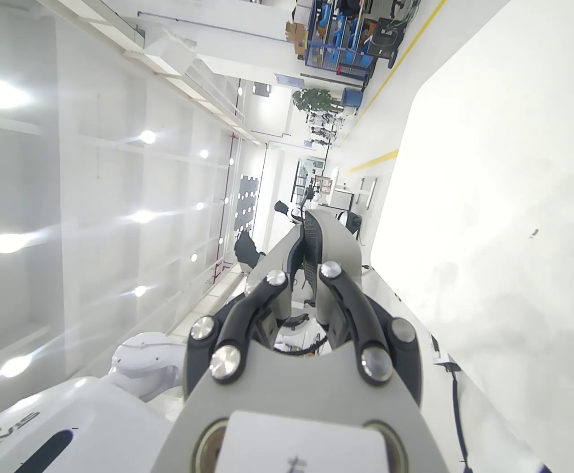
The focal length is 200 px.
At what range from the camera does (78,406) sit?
0.967 feet

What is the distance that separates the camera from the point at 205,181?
250.72 inches

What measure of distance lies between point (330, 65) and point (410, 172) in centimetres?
459.3

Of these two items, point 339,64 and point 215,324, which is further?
point 339,64

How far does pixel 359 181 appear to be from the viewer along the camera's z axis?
11.548ft

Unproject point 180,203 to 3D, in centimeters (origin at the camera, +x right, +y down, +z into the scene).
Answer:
(-343.2, -50.5, 554.4)

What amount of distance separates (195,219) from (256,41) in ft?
15.724

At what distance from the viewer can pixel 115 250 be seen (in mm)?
4114

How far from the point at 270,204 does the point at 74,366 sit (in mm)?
5789

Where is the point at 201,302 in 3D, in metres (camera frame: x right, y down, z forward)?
(-3.520, 2.780, 6.800)

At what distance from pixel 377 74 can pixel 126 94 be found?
4.890m

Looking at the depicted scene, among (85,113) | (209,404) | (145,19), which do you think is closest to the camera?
(209,404)

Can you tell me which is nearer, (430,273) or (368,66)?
(430,273)

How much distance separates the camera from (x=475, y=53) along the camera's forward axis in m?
0.399

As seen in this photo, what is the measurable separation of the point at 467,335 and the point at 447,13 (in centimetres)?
281.1

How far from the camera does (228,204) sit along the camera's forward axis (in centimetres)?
741.8

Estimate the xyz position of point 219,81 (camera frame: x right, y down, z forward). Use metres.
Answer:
(-2.402, -3.994, 5.690)

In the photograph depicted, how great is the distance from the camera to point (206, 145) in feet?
20.274

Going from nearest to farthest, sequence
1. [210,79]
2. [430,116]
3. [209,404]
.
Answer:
[209,404]
[430,116]
[210,79]

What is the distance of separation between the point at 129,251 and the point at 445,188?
5.770 meters

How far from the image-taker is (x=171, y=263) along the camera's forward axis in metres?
5.487

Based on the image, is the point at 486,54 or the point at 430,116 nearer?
the point at 486,54

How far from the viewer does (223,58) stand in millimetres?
4117
